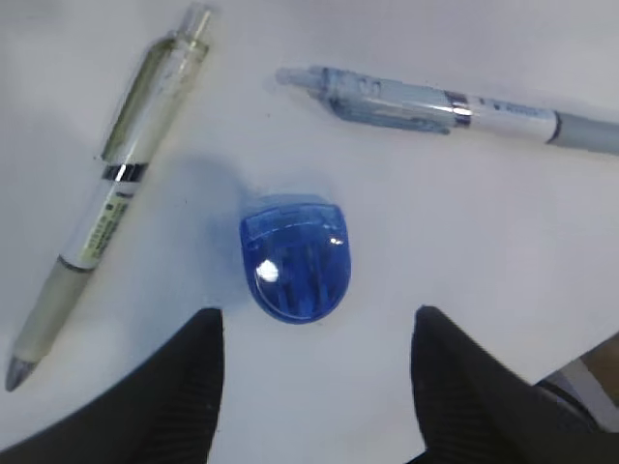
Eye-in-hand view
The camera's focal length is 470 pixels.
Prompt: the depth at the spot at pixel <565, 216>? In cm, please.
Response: ~18.8 centimetres

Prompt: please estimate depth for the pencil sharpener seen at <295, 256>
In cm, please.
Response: ~16.0 centimetres

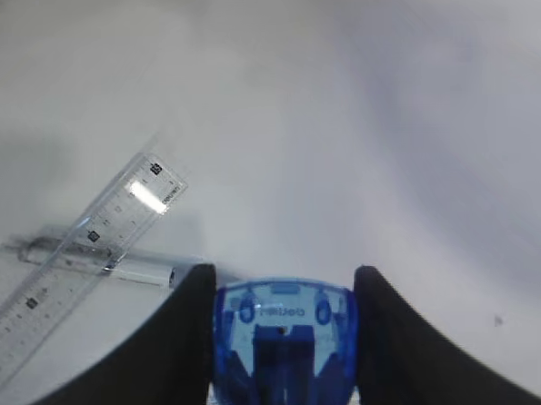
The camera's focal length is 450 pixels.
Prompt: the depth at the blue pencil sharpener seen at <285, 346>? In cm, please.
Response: ~10.7 centimetres

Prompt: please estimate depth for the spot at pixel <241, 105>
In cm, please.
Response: ~26.1 centimetres

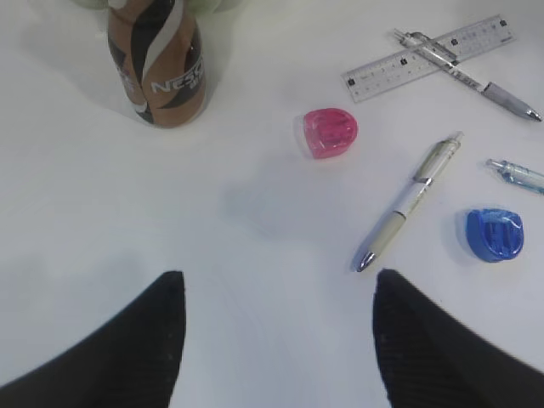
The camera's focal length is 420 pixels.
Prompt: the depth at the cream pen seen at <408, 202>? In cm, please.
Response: ~32.1 centimetres

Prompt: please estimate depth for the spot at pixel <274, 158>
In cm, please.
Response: ~33.1 centimetres

